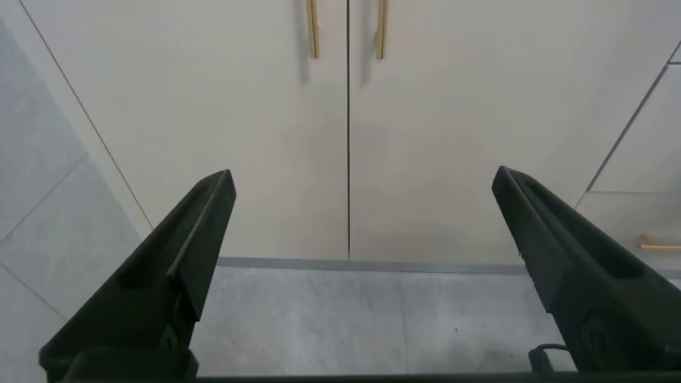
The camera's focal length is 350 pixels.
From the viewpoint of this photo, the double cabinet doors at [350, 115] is 50.1 centimetres away.
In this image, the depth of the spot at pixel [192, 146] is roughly 54.7 centimetres.
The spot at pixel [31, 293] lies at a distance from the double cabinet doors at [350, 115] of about 51.3 centimetres.
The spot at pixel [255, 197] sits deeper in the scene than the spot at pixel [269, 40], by 18.8 centimetres.
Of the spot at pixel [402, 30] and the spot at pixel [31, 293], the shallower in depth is the spot at pixel [402, 30].
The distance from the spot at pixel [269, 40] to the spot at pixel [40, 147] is 35.8 centimetres.
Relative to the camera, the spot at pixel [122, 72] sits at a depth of 46.8 centimetres.
